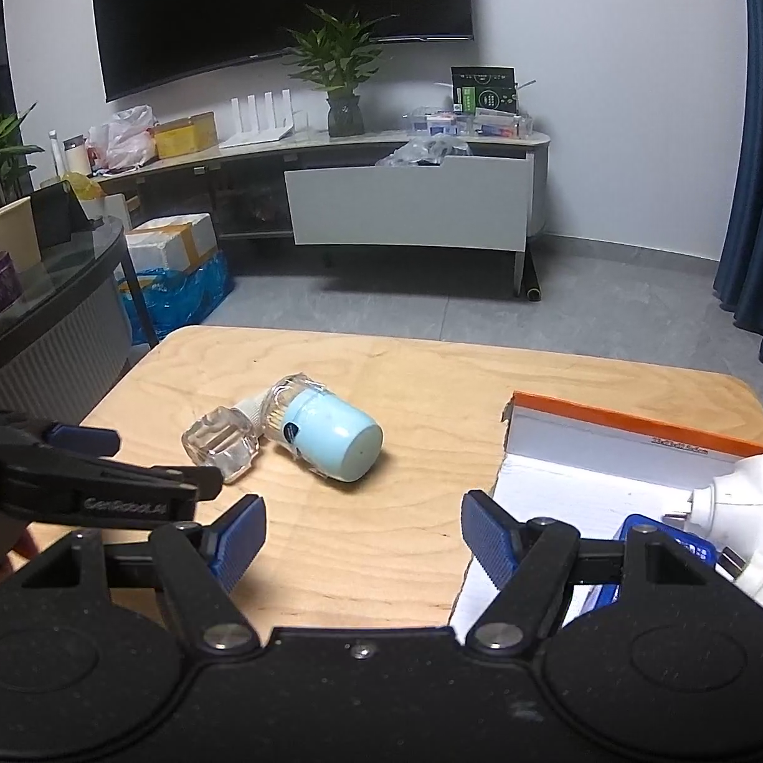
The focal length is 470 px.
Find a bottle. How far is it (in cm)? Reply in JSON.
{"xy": [222, 446], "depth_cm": 29.2}
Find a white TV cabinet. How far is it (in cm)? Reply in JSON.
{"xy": [410, 203], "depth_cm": 105.6}
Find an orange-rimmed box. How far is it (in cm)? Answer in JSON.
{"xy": [610, 446], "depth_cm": 25.2}
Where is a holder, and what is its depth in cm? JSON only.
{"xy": [326, 433], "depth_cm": 26.8}
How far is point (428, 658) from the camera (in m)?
0.053
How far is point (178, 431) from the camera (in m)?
0.341
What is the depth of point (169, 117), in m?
1.438
